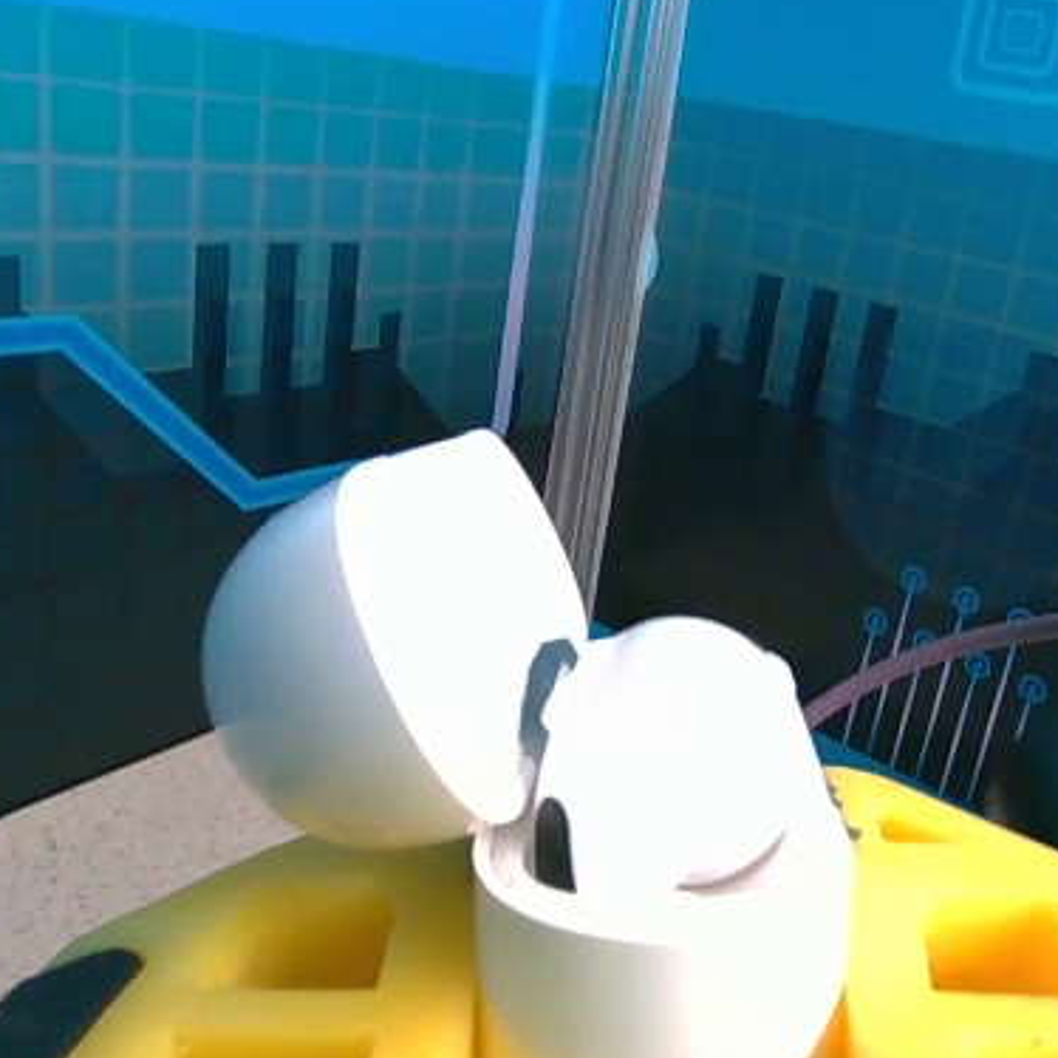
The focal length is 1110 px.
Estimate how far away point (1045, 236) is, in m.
0.64
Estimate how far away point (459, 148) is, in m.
0.69
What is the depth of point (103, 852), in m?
0.55
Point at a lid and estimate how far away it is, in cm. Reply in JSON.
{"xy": [377, 626], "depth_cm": 6.8}
